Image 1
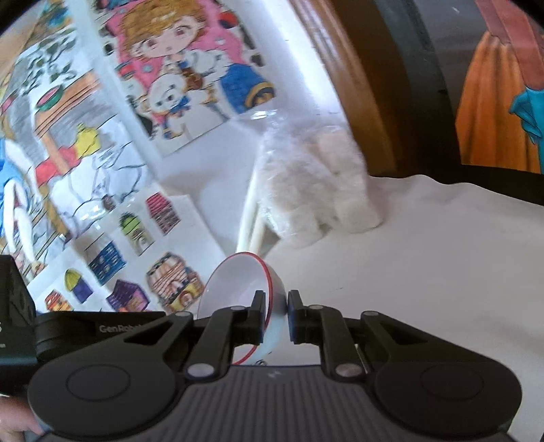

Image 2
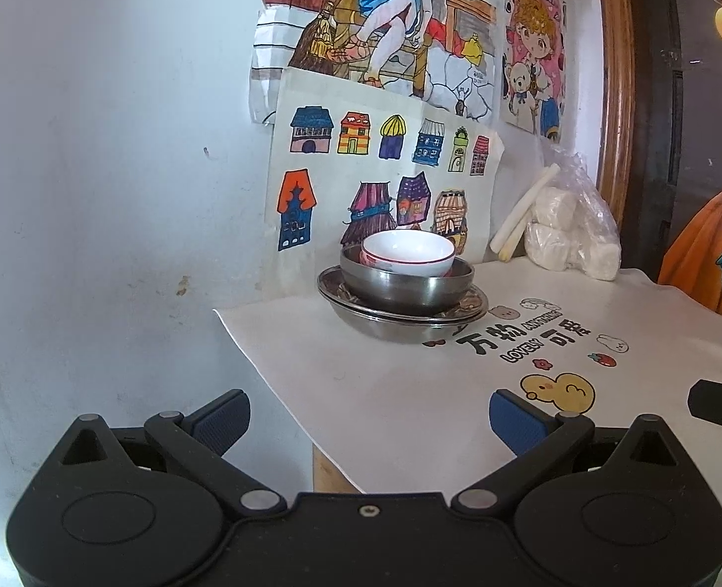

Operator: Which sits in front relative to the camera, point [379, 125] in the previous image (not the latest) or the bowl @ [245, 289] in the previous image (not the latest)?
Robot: the bowl @ [245, 289] in the previous image (not the latest)
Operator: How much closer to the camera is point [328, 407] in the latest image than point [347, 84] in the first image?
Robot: 17.6 cm
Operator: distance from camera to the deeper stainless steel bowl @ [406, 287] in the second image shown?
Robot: 30.7 cm
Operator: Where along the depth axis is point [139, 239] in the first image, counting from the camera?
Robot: 34.9 cm
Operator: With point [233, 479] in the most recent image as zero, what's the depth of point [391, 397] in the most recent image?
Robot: 18.1 cm
